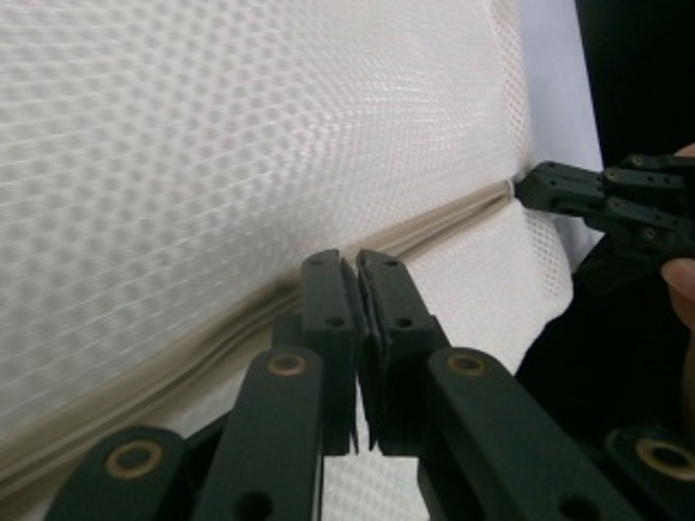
[INFO] depth to pixel column 528, row 309: 28 cm
[INFO] closest to lens, pixel column 561, row 64 or the zipper at column 170, row 367: the zipper at column 170, row 367
